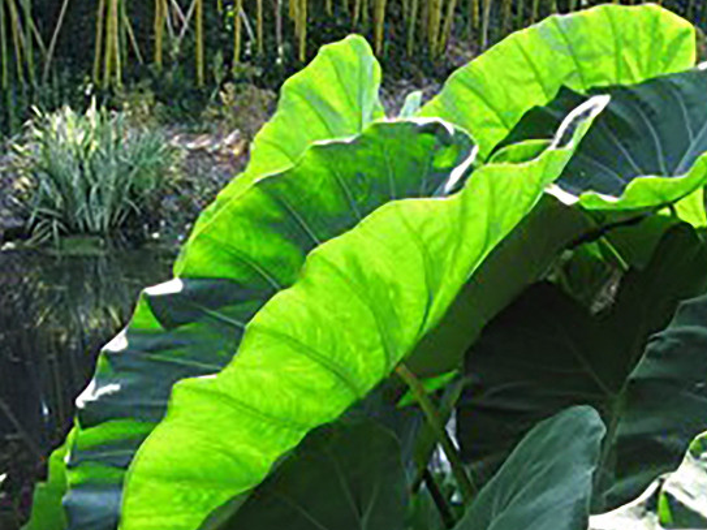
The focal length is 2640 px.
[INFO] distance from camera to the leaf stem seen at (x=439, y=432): 9 feet
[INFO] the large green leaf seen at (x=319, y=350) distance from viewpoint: 8 feet
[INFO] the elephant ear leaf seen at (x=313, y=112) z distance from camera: 10 feet
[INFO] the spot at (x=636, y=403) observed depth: 9 feet
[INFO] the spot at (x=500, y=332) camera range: 9 feet
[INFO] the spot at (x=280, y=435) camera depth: 8 feet
